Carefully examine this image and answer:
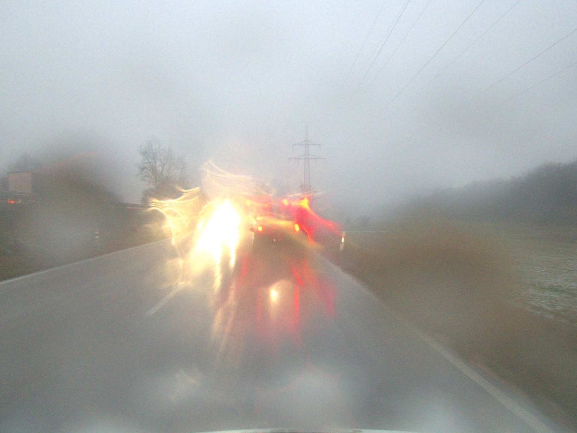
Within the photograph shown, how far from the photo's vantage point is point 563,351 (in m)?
6.14

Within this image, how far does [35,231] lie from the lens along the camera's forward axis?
4076 centimetres

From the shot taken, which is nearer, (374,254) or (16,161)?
(374,254)

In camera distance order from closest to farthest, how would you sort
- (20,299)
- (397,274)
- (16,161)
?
(20,299) → (397,274) → (16,161)

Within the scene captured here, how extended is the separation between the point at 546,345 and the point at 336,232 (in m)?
16.6

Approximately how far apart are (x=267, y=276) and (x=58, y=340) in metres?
10.6

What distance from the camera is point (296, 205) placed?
17.4 meters

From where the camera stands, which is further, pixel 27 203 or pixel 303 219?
pixel 27 203

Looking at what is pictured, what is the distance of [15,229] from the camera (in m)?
37.1

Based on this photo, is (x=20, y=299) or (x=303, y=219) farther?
(x=303, y=219)

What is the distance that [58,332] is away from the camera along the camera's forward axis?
7.52 meters

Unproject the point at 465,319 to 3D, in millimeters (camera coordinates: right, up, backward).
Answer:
(2525, -1407, -8352)

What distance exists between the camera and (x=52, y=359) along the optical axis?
6336mm

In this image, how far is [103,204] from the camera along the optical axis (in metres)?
22.4

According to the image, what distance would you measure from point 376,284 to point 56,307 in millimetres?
6546

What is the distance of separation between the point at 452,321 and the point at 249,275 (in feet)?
31.0

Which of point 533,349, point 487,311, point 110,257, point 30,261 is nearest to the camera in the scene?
point 533,349

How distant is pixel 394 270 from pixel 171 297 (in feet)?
22.0

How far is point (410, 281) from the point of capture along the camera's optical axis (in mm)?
11917

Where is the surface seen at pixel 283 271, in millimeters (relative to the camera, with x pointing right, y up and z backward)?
(-134, -1550, -17295)

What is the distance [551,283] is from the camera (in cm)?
3814

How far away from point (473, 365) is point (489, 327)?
172cm

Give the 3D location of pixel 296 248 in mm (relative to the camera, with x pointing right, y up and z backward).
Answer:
(231, -920, -17344)
